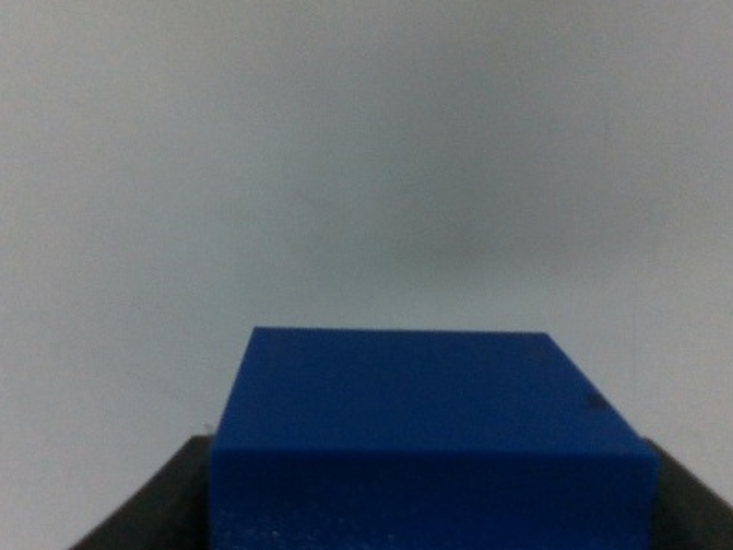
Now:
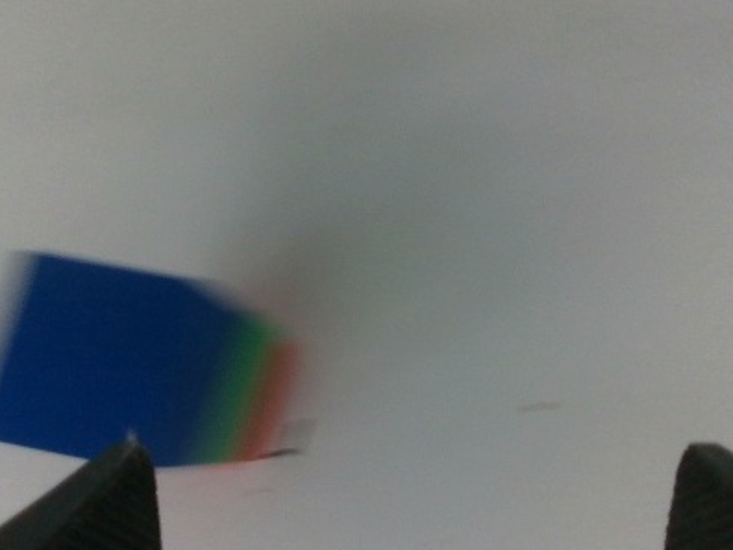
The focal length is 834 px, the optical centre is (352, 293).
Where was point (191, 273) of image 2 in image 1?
out of view
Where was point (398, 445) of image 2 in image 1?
out of view
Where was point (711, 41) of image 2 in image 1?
out of view
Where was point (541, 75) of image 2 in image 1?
out of view
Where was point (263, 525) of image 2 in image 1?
out of view
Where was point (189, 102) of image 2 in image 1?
out of view
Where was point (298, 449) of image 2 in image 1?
out of view
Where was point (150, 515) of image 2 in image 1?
on the gripper
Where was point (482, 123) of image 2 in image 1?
out of view
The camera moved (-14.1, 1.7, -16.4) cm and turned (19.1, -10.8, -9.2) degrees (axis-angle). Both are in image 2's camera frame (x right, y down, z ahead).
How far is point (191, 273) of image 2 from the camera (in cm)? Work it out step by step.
In image 1: out of view, so can't triangulate
Estimated depth ~ 37.3 cm
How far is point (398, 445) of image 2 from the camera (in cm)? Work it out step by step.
In image 1: out of view, so can't triangulate
Estimated depth ~ 35.3 cm
